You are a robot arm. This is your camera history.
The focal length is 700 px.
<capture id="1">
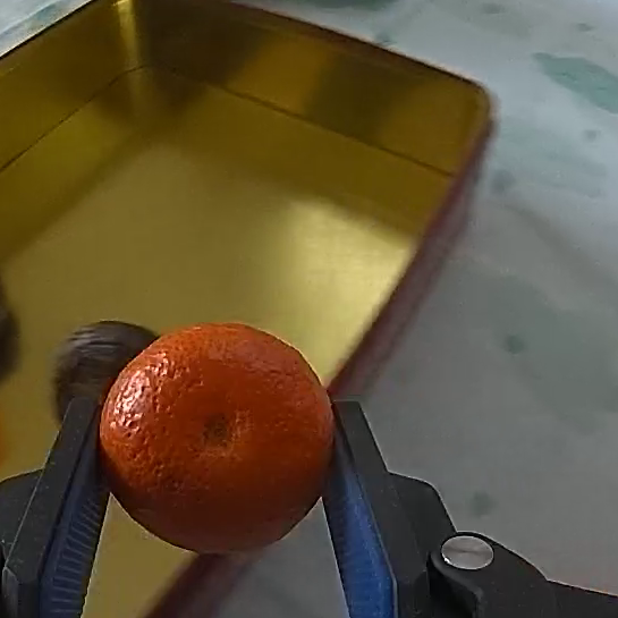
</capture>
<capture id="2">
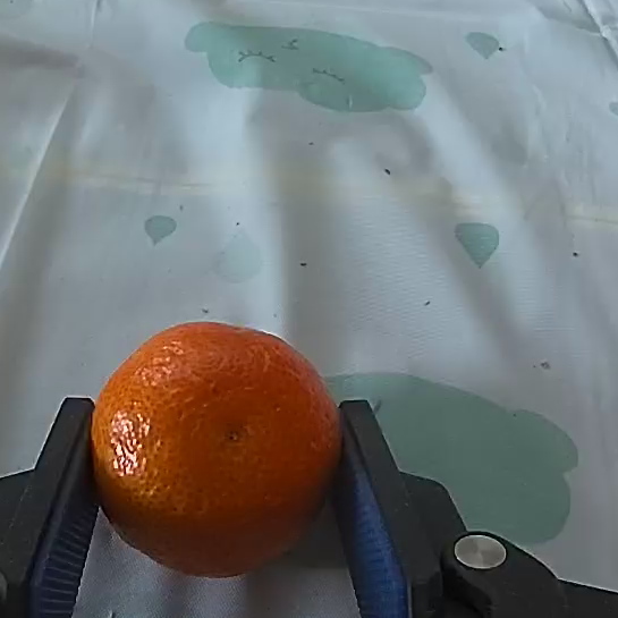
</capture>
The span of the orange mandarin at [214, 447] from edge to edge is 37 millimeters.
